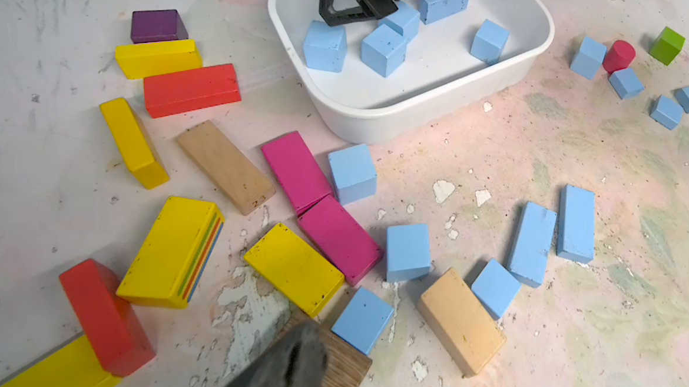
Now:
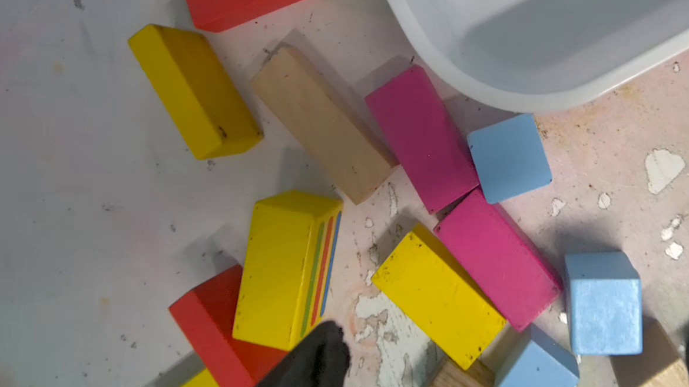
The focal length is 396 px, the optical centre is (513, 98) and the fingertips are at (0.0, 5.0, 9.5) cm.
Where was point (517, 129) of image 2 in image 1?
[359, 151]
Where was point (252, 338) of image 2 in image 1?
[136, 293]
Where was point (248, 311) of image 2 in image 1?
[139, 271]
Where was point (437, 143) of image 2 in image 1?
[306, 169]
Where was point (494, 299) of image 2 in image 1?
[335, 261]
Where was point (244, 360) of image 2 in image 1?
[122, 316]
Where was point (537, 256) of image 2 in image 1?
[367, 236]
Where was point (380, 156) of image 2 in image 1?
[265, 180]
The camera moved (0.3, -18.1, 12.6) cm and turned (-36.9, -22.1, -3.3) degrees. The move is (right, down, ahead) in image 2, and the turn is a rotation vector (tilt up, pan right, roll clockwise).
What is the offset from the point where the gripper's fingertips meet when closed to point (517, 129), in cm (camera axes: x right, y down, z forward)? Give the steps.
Match in image 1: (359, 151)
Lens distortion: small
Without the rotation = (359, 151) rotated by (36.9, 22.1, 3.3) degrees = (520, -127)
Disparity in y = -127 − 129 = -256 px
Pixels from centre = -127 − 98 = -225 px
Depth = (focal length × move down − pixels from centre × move ahead) / disparity = (396 × (-18.1) − (-225) × 12.6) / (-256) = (-7167.6 − (-2835)) / (-256) = -4332.6 / (-256) = 16.9 cm
Right of the camera = (x − centre x) × depth / focal length = (517 − 513) × 16.9 / 396 = 0.2 cm
Down from the camera = (y − centre y) × depth / focal length = (129 − 98) × 16.9 / 396 = 1.3 cm
Offset = (right, down, depth) − fingertips = (0.2, 1.3, 16.9) − (0.0, 5.0, 9.5) = (0.2, -3.7, 7.4) cm
Between the fingers? no
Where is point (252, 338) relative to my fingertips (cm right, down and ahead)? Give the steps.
Match in image 1: (136, 293)
Lens distortion: small
Without the rotation = (136, 293) rotated by (36.9, 22.1, 3.3) degrees = (371, -3)
Disparity in y = -3 − 338 = -341 px
Pixels from centre = -3 − 98 = -101 px
Depth = (focal length × move down − pixels from centre × move ahead) / disparity = (396 × (-18.1) − (-101) × 12.6) / (-341) = (-7167.6 − (-1272.6)) / (-341) = -5895 / (-341) = 17.3 cm
Right of the camera ≈ -11.4 cm
Down from the camera ≈ 9.8 cm
Offset = (right, down, depth) − fingertips = (-11.4, 9.8, 17.3) − (0.0, 5.0, 9.5) = (-11.4, 4.8, 7.8) cm
Between the fingers? no
